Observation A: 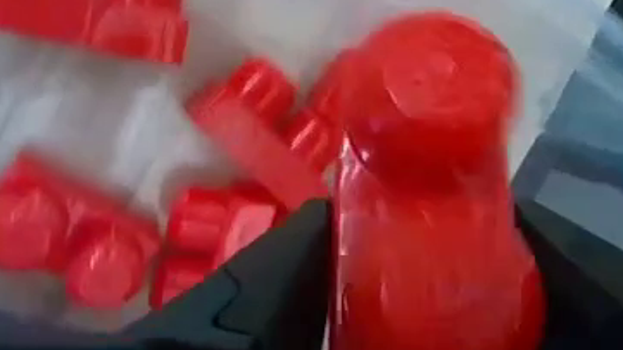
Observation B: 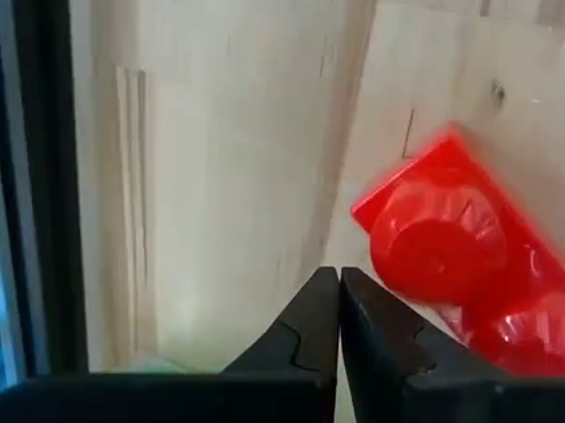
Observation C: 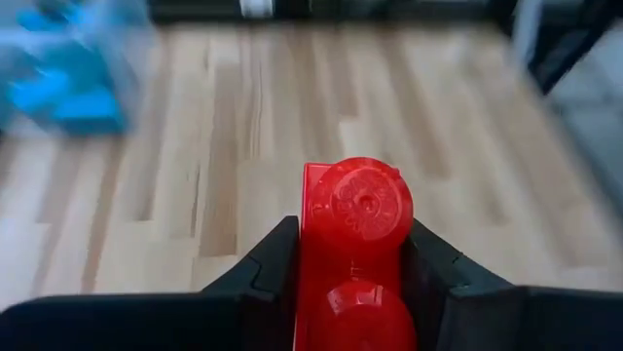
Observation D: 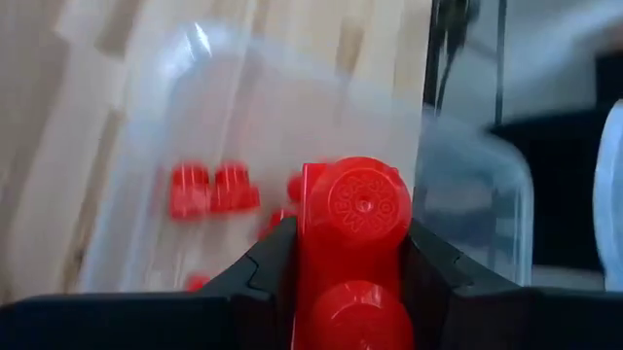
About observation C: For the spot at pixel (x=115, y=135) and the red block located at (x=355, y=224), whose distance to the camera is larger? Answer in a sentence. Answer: Of the spot at pixel (x=115, y=135) and the red block located at (x=355, y=224), the camera is farther from the spot at pixel (x=115, y=135).
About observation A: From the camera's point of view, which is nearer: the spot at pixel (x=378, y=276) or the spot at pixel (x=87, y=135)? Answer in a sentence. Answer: Between the spot at pixel (x=378, y=276) and the spot at pixel (x=87, y=135), the one closer to the camera is the spot at pixel (x=378, y=276).
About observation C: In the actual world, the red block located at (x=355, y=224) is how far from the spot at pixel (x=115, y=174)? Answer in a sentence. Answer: In the real scene, the red block located at (x=355, y=224) and the spot at pixel (x=115, y=174) are separated by 361 millimetres, point to point.
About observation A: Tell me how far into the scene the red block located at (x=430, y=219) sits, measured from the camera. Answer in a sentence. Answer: The camera's distance to the red block located at (x=430, y=219) comes out to 82 millimetres.
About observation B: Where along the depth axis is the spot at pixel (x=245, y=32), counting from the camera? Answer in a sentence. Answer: Measured from the camera, the spot at pixel (x=245, y=32) is 117 millimetres away.
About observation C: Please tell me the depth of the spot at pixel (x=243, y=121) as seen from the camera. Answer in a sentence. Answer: Looking through the camera, the spot at pixel (x=243, y=121) is about 405 millimetres away.
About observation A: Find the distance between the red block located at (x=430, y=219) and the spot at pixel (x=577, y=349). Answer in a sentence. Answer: The red block located at (x=430, y=219) and the spot at pixel (x=577, y=349) are 26 millimetres apart.
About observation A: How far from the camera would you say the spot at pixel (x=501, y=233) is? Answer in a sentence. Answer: Relative to the camera, the spot at pixel (x=501, y=233) sits at a depth of 81 millimetres.
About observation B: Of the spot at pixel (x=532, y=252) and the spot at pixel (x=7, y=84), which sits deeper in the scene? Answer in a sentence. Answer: Comparing the spot at pixel (x=7, y=84) and the spot at pixel (x=532, y=252), the more distant object is the spot at pixel (x=7, y=84).
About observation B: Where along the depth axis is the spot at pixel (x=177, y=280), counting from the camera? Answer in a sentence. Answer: The spot at pixel (x=177, y=280) lies at roughly 156 millimetres from the camera.
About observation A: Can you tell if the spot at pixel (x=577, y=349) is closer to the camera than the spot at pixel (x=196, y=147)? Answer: yes
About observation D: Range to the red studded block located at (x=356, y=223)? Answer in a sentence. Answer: The distance between the lens and the red studded block located at (x=356, y=223) is 80 millimetres.
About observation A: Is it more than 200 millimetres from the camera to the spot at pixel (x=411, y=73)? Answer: no
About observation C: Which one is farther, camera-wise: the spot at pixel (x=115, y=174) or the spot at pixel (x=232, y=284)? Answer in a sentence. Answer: Depth comparison of the spot at pixel (x=115, y=174) and the spot at pixel (x=232, y=284): the farther is the spot at pixel (x=115, y=174).
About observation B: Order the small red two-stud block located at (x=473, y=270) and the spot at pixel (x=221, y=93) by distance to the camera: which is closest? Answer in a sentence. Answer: Of the small red two-stud block located at (x=473, y=270) and the spot at pixel (x=221, y=93), nearest the camera position is the small red two-stud block located at (x=473, y=270).
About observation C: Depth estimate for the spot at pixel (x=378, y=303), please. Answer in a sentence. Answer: Along the camera's viewing axis, the spot at pixel (x=378, y=303) is 73 millimetres out.
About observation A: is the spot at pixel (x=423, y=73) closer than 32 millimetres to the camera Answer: no
